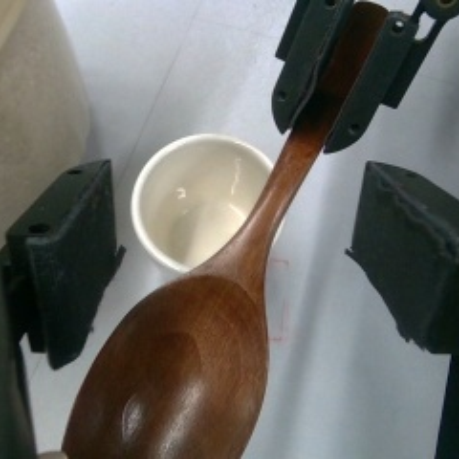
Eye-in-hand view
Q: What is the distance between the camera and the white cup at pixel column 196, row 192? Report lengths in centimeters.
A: 22.1 centimeters
